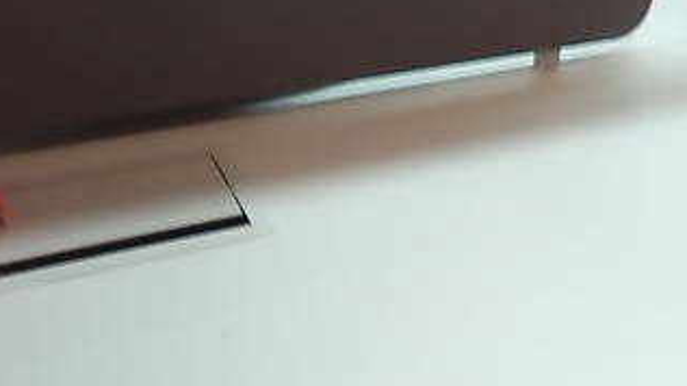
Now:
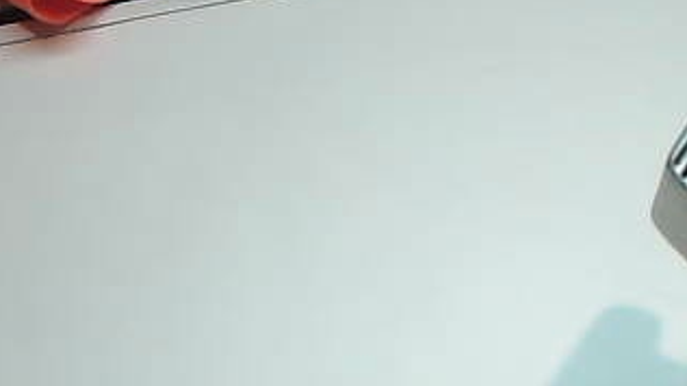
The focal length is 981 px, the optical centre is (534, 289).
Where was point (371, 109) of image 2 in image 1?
[115, 372]
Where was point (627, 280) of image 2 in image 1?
out of view
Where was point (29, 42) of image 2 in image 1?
out of view
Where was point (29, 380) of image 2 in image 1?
out of view
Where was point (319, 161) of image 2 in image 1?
out of view
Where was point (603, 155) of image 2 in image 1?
out of view
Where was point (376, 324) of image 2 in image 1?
out of view
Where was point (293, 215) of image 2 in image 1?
out of view
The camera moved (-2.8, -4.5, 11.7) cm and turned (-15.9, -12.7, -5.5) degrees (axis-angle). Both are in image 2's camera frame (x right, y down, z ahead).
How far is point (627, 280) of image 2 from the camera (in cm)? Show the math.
In image 1: out of view, so can't triangulate
Depth by eye ≈ 42.1 cm
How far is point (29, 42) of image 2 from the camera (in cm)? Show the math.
In image 1: out of view, so can't triangulate
Depth by eye ≈ 49.9 cm
